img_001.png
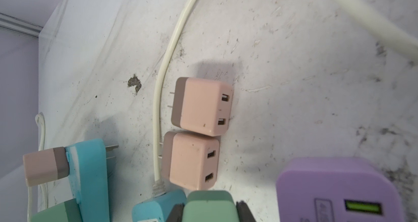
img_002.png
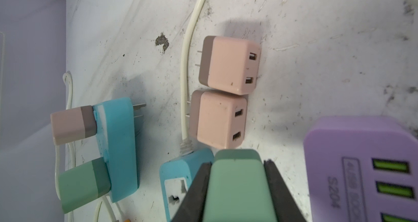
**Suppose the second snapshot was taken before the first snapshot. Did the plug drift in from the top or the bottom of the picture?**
the top

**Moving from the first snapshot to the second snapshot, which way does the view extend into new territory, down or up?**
down

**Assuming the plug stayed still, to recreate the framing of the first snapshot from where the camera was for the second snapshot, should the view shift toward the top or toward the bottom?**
toward the top

